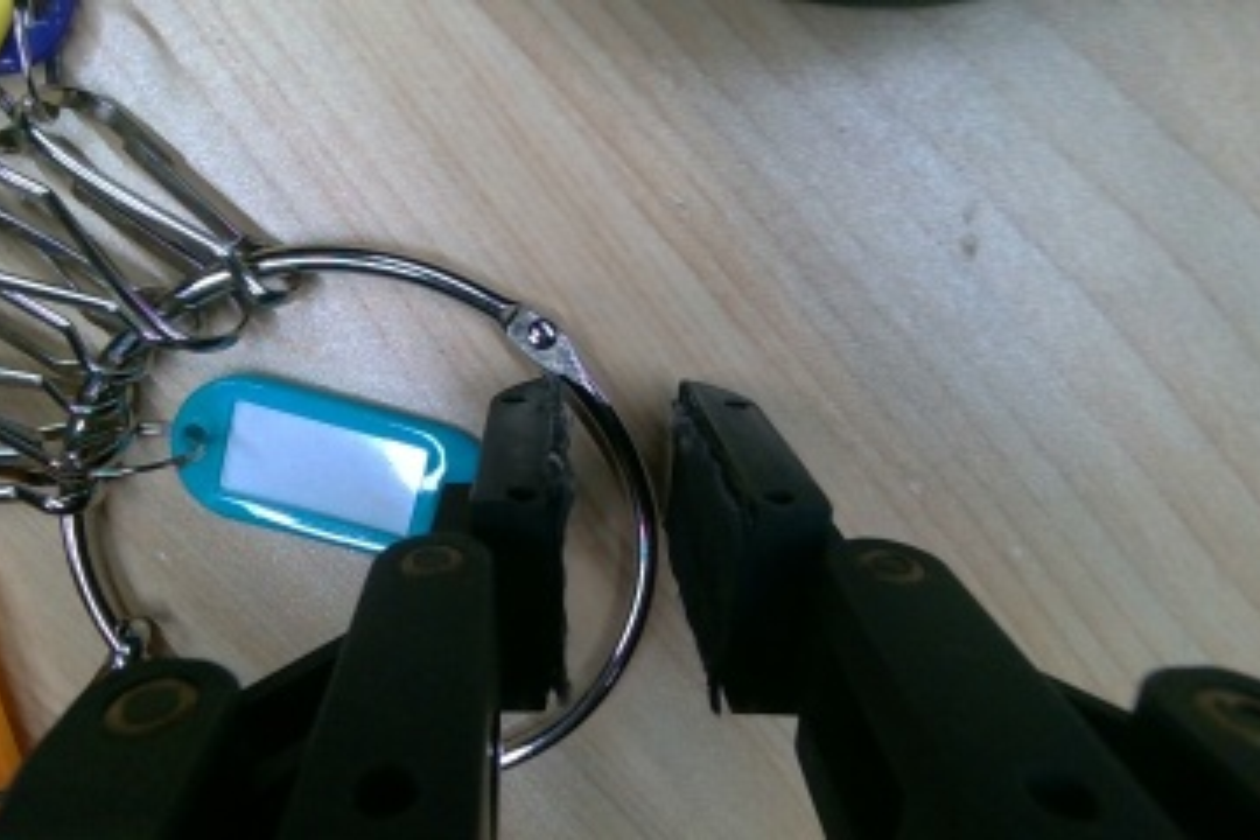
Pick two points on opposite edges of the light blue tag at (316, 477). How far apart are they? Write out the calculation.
Actual span ≈ 2.2 cm
Endpoints: (303, 535), (335, 398)
Apparent span = √((335 - 303)² + (535 - 398)²) = 141 px
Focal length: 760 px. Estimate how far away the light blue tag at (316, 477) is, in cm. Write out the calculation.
Distance = focal length · actual span / apparent span = 760 · 2.2 / 141 = 11.9 cm
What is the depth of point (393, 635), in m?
0.062
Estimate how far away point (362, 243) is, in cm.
10.9
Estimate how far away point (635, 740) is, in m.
0.128
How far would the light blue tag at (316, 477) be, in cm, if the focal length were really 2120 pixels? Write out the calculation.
Distance = focal length · actual span / apparent span = 2120 · 2.2 / 141 = 33.1 cm
